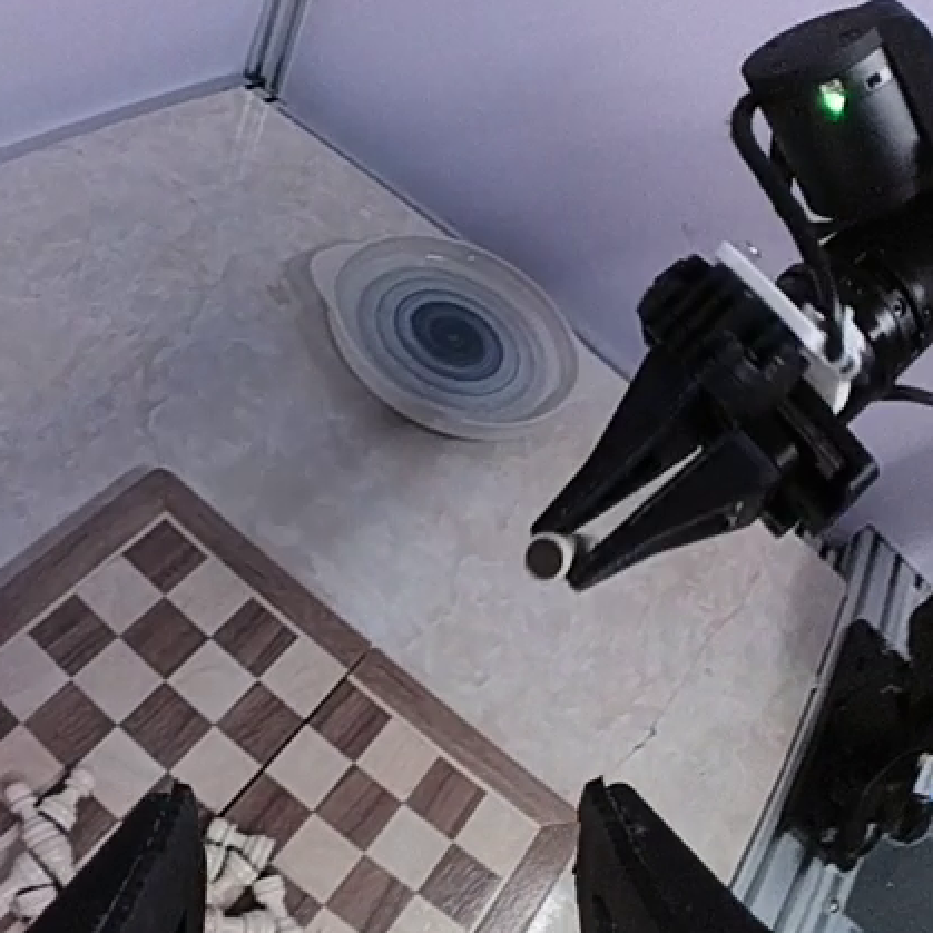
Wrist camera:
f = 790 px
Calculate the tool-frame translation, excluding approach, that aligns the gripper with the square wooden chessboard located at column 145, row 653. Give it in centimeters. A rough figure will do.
Left: 11 centimeters / down: 15 centimeters
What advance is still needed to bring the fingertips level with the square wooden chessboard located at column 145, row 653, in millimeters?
200 millimeters
